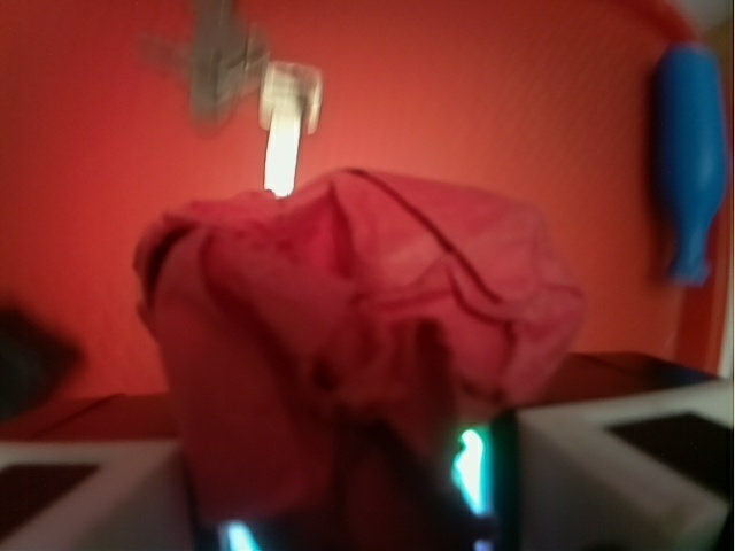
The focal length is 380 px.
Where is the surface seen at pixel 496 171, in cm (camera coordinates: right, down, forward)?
(6.7, -5.0, 16.9)

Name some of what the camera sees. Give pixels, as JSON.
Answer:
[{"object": "red paper", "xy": [345, 334]}]

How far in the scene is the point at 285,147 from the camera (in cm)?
16.2

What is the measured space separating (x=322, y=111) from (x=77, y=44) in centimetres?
11.7

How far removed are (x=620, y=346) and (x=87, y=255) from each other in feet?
0.799

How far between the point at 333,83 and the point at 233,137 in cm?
5.0

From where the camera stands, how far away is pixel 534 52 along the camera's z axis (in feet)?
0.567

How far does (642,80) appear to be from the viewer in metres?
0.177

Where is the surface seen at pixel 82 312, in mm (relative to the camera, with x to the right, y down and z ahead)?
(-114, 14, 155)

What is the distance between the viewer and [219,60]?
0.525ft

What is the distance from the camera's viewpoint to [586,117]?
173mm

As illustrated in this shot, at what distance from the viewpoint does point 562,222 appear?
0.171 metres

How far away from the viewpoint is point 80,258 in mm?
155

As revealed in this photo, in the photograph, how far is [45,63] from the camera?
156 millimetres

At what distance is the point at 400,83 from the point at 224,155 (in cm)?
8.4
